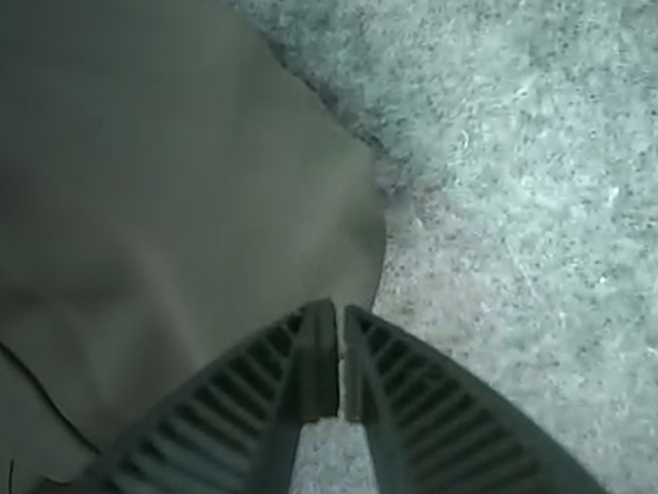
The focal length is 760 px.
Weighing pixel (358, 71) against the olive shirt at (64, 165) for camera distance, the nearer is the olive shirt at (64, 165).
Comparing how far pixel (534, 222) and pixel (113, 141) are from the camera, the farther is pixel (534, 222).
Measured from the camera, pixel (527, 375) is 20.5 centimeters away.
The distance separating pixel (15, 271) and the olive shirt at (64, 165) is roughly 2.6 centimeters.
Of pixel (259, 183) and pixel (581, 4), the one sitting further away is pixel (581, 4).
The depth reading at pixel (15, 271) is 15.7 centimeters.
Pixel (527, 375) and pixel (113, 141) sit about 12.3 centimeters from each other.
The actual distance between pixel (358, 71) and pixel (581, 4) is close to 5.7 centimeters.
